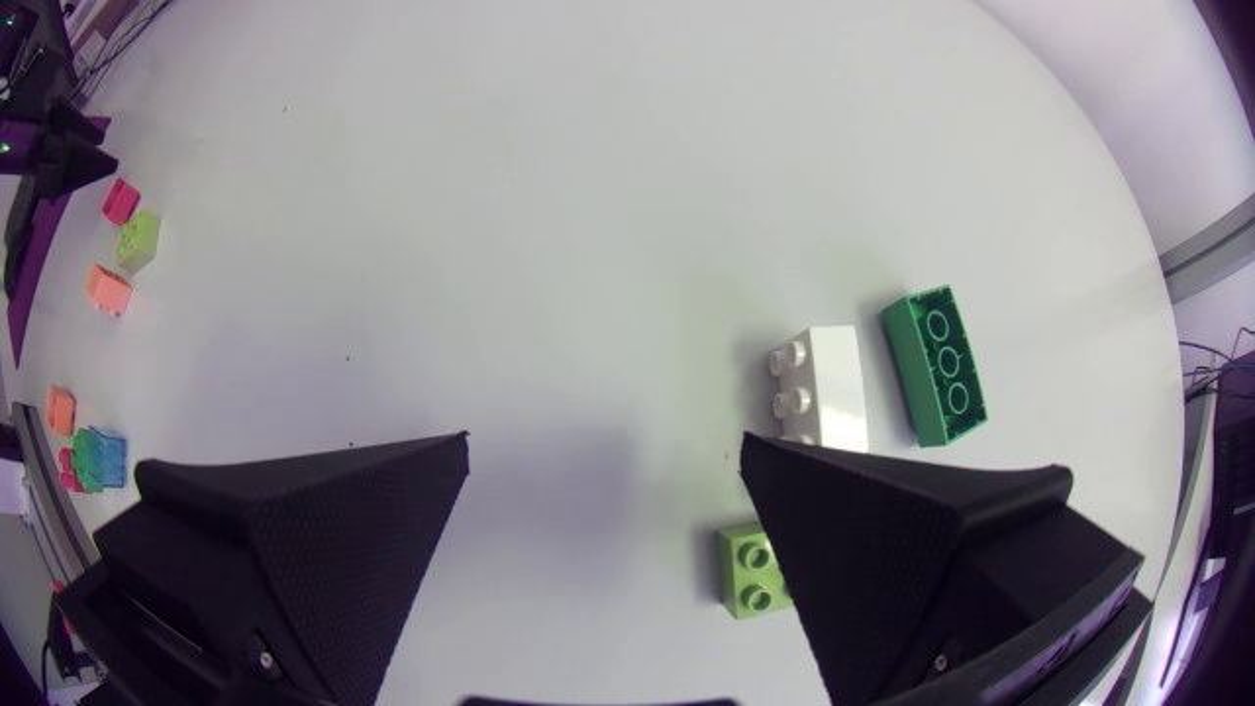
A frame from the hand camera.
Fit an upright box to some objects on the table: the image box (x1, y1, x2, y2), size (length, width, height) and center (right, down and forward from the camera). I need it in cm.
1. teal toy brick: [880, 286, 988, 447]; [6.4, 4.1, 2.4]; [13.2, 0.8, 16.1] cm

